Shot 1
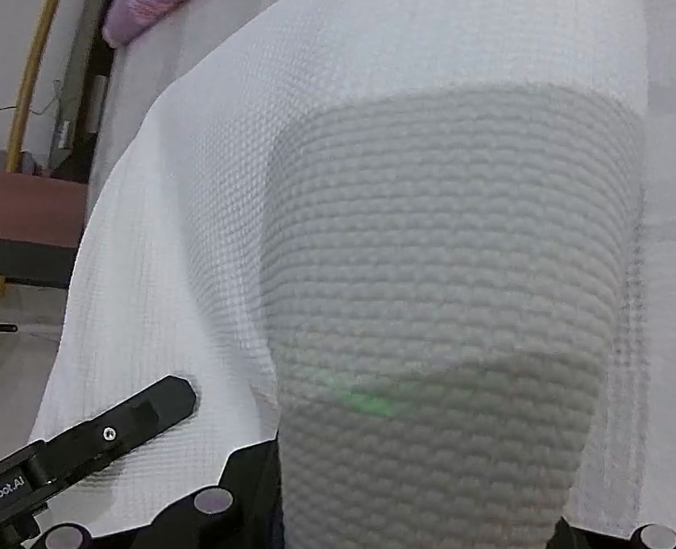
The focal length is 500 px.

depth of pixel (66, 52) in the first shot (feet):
5.8
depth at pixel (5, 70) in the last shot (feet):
5.5
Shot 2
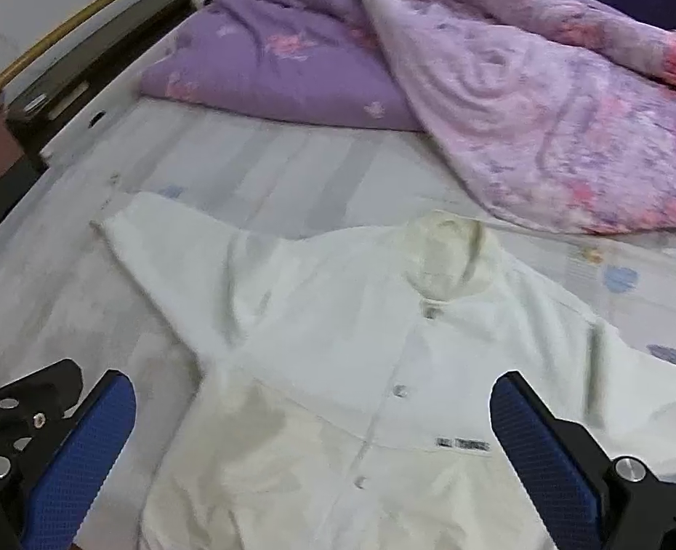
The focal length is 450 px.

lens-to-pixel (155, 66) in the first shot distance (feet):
2.6
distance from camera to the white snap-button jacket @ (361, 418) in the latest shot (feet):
1.8
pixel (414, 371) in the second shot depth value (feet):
1.9
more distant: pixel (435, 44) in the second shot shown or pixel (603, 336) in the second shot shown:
pixel (435, 44) in the second shot shown
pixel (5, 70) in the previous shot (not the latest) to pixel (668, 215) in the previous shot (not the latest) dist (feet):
7.7
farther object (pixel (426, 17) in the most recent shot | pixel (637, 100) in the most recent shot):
pixel (426, 17) in the most recent shot
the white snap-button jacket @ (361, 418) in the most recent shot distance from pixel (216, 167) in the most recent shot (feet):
1.9
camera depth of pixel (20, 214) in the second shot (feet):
2.9
